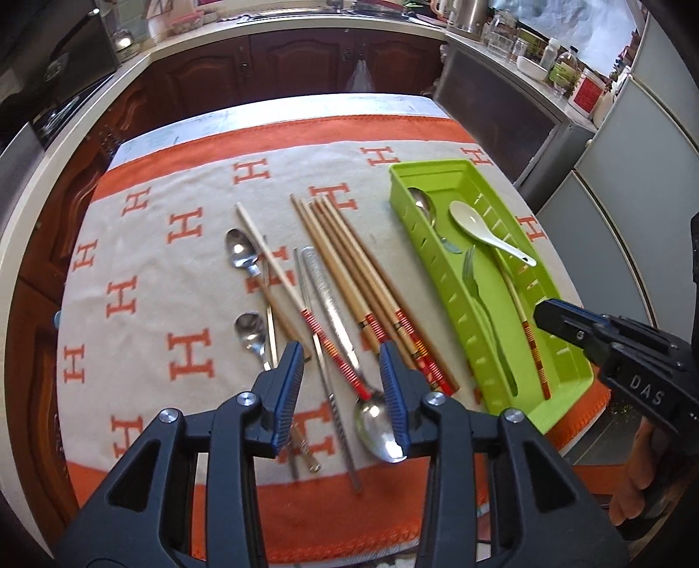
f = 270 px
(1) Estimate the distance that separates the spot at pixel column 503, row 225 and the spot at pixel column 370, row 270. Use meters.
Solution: 0.165
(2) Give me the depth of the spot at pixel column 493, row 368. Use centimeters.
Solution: 17.9
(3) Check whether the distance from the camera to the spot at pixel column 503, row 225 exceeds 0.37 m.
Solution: No.
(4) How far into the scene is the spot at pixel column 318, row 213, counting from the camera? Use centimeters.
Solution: 28.1
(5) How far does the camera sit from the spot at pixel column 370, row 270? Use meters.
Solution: 0.249
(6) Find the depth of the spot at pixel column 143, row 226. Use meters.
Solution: 0.262
